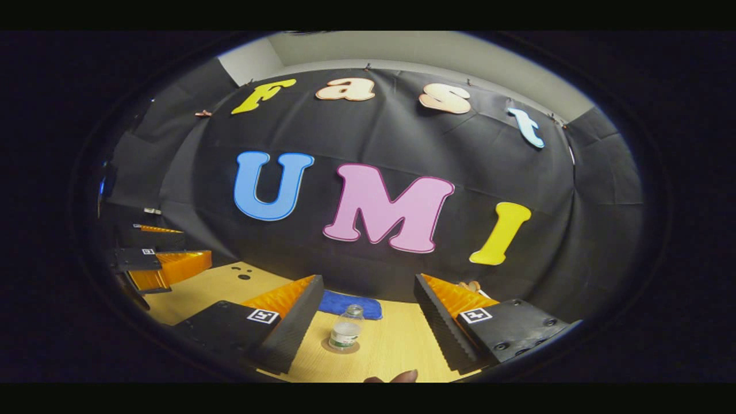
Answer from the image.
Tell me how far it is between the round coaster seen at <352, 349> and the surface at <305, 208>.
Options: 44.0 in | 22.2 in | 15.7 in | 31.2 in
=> 22.2 in
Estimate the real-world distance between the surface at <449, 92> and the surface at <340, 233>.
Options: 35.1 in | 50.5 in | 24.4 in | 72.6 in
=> 35.1 in
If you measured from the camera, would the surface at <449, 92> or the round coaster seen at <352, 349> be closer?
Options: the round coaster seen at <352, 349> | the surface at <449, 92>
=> the round coaster seen at <352, 349>
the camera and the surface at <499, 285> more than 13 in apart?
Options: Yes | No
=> Yes
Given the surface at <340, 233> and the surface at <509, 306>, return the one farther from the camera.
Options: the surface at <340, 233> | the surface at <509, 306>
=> the surface at <340, 233>
